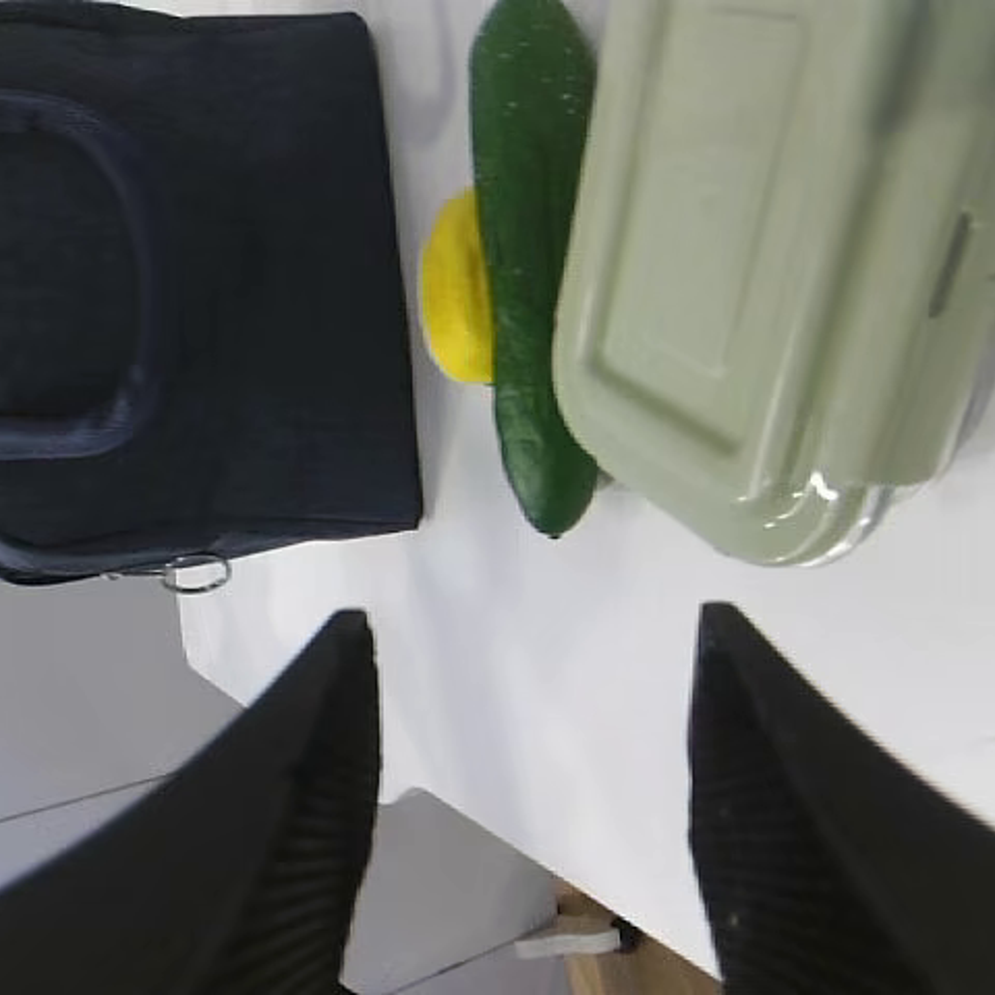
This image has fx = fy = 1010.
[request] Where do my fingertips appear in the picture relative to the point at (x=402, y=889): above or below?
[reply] above
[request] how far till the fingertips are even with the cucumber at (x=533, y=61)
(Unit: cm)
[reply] 24.2 centimeters
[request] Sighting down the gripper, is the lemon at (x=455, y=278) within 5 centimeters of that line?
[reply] yes
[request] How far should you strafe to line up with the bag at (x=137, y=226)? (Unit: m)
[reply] left 0.124 meters
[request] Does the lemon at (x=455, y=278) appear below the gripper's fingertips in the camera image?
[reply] no
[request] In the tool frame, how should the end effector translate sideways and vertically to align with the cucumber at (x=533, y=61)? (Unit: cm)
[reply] right 0.7 centimeters, up 5.5 centimeters
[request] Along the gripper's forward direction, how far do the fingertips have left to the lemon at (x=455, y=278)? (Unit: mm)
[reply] 240 millimeters
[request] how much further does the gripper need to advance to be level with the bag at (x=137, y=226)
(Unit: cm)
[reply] 24.6 centimeters
